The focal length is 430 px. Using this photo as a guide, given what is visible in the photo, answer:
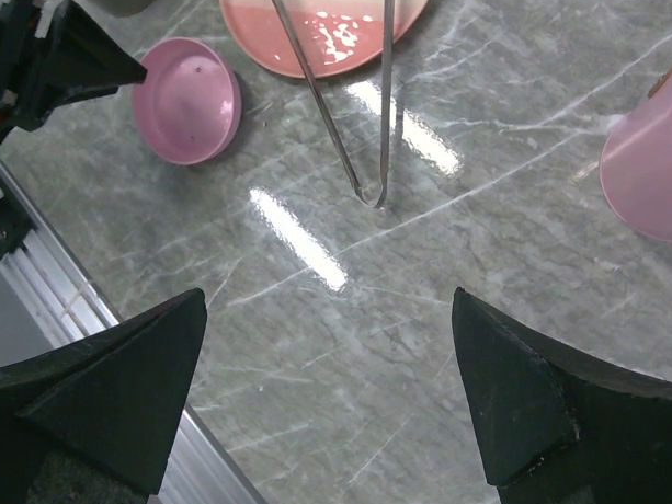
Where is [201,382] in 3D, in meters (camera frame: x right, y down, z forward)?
(-0.133, 0.129, 0.426)

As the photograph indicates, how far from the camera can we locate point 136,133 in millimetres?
450

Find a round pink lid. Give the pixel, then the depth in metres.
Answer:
(191,101), 0.417 metres

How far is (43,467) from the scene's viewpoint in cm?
7.2

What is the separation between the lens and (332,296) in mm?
379

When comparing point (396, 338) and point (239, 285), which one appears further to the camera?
point (239, 285)

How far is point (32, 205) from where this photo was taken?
501mm

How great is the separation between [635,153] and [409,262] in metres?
0.172

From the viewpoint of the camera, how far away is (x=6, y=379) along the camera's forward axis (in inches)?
2.95

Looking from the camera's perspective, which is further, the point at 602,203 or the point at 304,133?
the point at 304,133

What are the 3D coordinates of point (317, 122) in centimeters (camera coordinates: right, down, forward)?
(-1.7, -11.5, 38.2)

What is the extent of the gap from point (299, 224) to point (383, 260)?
8.3 centimetres

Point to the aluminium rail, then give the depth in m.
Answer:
(81, 313), 0.477 m

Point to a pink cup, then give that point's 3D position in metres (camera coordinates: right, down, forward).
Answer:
(646, 167), at (0.166, -0.045, 0.226)

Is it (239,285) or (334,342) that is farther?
(239,285)

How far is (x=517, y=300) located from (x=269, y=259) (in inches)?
8.48

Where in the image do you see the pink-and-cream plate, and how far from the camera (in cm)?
(343,24), 36.4 cm

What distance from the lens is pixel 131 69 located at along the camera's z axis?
0.360 meters

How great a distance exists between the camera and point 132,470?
10.1 cm

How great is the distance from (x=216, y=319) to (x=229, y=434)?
4.37 inches

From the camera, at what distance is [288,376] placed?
15.50 inches
